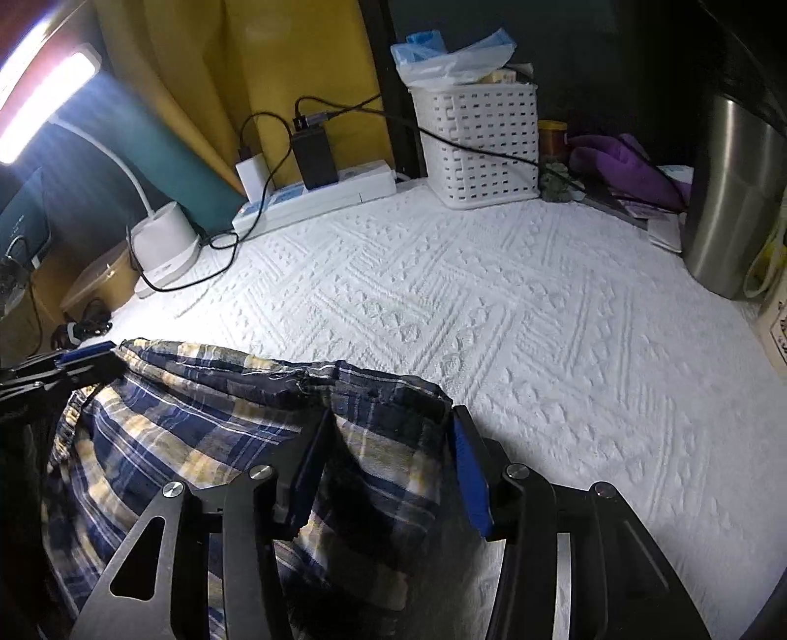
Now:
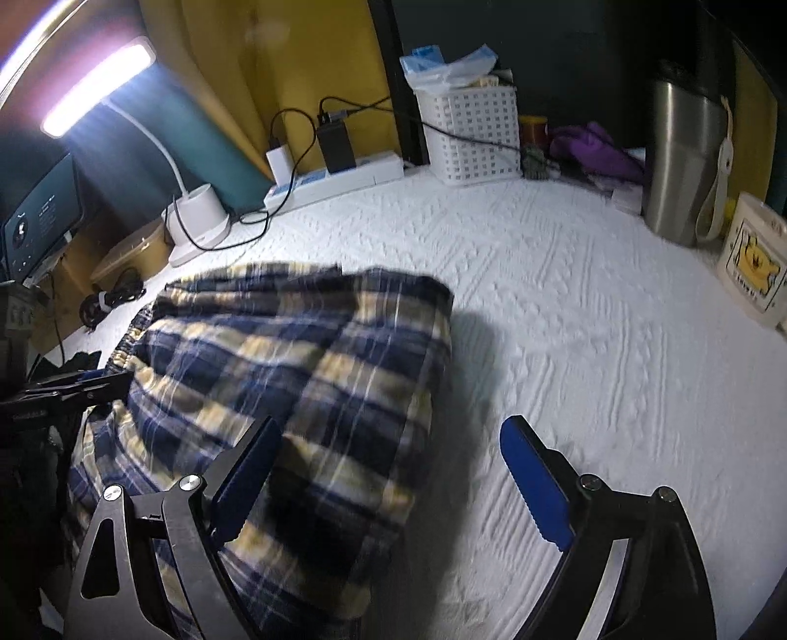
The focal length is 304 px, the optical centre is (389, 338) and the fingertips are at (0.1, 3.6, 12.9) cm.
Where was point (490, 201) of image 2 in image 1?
[503, 231]
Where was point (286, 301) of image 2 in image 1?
[241, 405]
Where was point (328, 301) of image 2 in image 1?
[292, 416]
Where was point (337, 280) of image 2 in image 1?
[301, 395]
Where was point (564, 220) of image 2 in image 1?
[595, 263]
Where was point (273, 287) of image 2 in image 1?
[225, 388]
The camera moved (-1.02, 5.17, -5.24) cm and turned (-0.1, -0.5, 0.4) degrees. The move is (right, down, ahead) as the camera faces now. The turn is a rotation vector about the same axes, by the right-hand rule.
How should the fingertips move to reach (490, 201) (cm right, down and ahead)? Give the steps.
Same point in image 1: (503, 231)
Lens distortion: too large to triangulate
Depth: about 26.8 cm
Right of the camera: about 10.0 cm
Down from the camera: about -13.7 cm
From the fingertips = (right, down, depth) - fingertips = (10.0, -13.7, 26.8) - (0.1, 3.6, 12.9) = (9.9, -17.3, 13.9) cm
Between the fingers? no
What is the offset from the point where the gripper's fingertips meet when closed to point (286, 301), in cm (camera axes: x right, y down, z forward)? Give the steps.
Same point in image 1: (241, 405)
Lens distortion: too large to triangulate
Depth: about 16.4 cm
Right of the camera: about -5.9 cm
Down from the camera: about -2.1 cm
From the fingertips = (right, down, depth) - fingertips = (-5.9, -2.1, 16.4) - (0.1, 3.6, 12.9) = (-6.0, -5.7, 3.5) cm
Between the fingers? no
